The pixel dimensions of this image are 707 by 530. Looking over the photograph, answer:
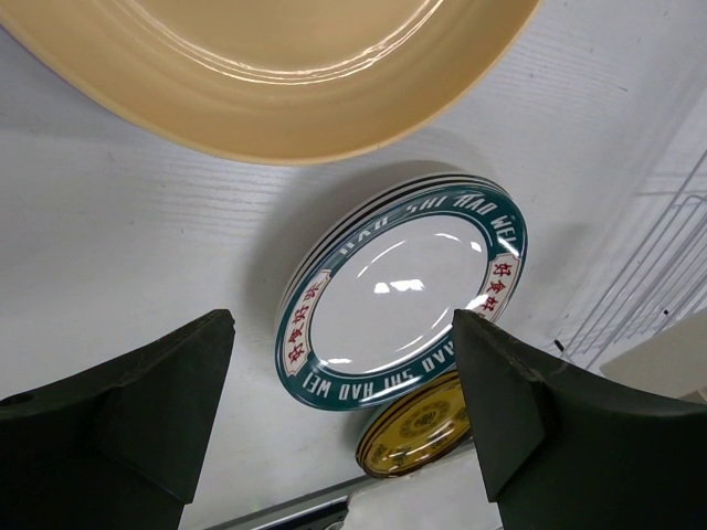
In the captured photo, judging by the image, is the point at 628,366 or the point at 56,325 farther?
the point at 628,366

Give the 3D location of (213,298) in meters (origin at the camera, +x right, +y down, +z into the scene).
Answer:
(-0.076, 0.015, 0.228)

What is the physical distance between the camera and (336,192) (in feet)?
0.735

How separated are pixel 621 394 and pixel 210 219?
6.90 inches

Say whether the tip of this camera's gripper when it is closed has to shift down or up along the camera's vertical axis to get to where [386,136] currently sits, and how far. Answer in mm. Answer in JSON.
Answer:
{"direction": "up", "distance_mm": 71}

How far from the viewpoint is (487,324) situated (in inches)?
4.87

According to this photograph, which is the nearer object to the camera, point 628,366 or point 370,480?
point 628,366

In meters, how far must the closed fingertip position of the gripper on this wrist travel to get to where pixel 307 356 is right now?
0.122

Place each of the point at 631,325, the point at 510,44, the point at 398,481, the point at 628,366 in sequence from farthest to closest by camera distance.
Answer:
the point at 631,325 > the point at 398,481 > the point at 628,366 > the point at 510,44

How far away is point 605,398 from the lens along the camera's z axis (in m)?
0.072

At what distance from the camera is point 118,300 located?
0.203 metres

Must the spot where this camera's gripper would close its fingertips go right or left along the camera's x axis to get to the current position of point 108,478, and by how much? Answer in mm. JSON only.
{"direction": "left", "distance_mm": 38}

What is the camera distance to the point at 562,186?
1.026ft

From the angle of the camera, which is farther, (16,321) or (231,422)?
(231,422)

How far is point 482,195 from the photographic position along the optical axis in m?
0.239

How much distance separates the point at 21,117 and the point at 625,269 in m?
0.513

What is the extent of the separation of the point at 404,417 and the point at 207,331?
0.993ft

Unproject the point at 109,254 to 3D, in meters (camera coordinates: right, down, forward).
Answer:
(-0.108, -0.007, 0.187)

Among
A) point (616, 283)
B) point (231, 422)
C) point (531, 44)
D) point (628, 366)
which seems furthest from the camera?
point (616, 283)

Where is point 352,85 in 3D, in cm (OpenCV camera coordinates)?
(-0.2, -7.6, 17.7)

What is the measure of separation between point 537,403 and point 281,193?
159 millimetres

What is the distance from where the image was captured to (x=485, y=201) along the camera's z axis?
24.5 cm

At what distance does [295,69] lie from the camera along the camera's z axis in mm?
168

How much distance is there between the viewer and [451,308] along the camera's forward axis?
0.315 m

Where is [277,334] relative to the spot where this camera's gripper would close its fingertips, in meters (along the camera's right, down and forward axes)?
(-0.035, 0.016, 0.076)

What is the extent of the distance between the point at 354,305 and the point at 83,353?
0.474 feet

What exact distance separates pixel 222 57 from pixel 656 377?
1.136 feet
